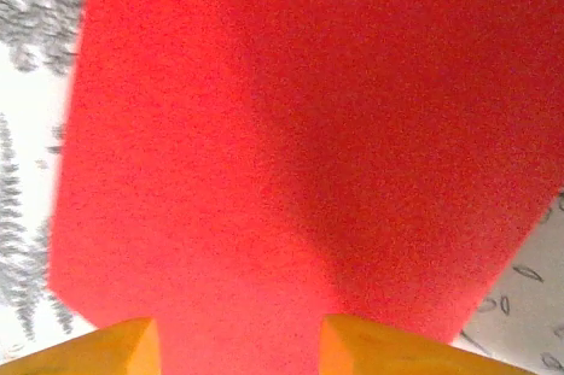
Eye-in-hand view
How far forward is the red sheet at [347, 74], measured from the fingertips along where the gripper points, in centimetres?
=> 1.6 cm.
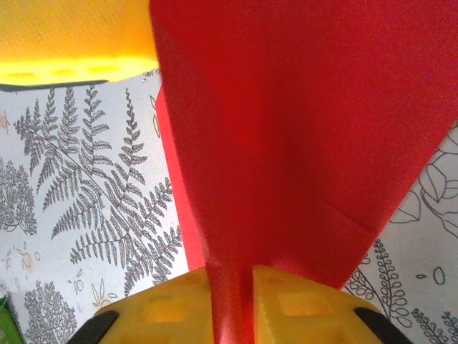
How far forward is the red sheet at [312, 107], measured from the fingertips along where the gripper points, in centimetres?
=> 1.4 cm.
